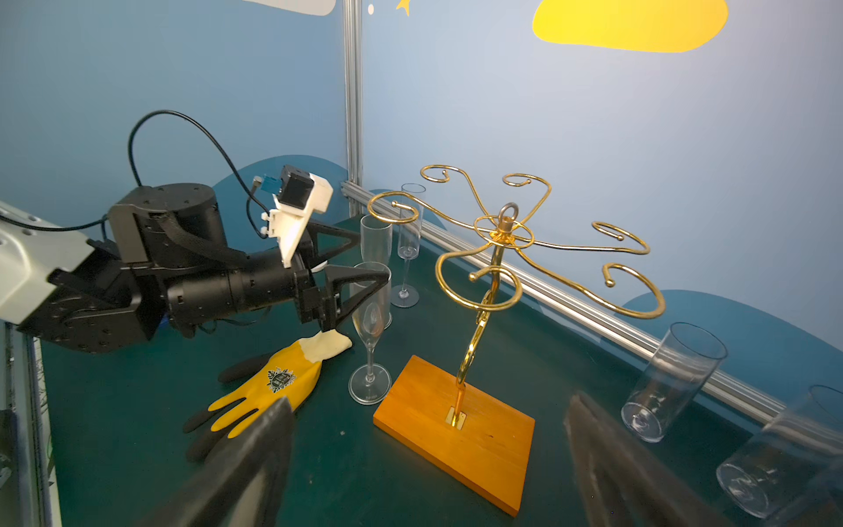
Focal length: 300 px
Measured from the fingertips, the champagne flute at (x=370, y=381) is 44 cm away.
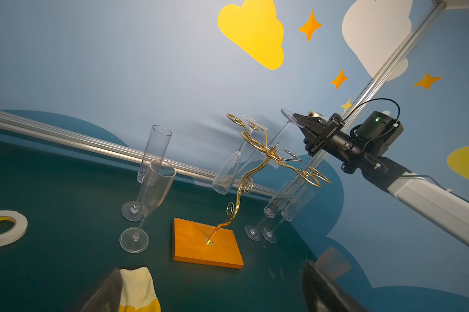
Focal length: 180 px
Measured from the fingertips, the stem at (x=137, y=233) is 38 cm away.
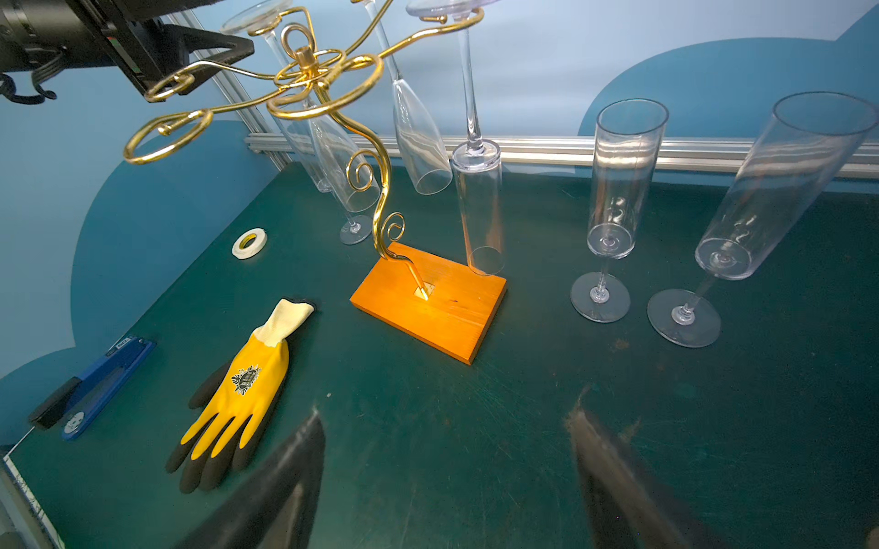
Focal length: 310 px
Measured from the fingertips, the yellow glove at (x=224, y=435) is 44 cm away.
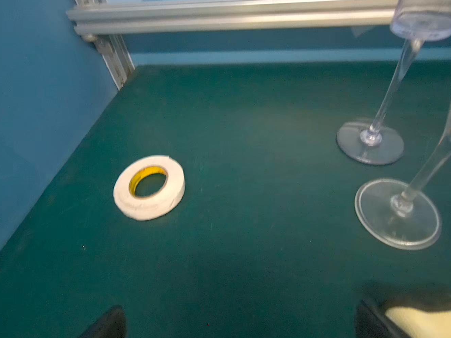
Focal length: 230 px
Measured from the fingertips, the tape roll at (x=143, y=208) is 16 cm away.
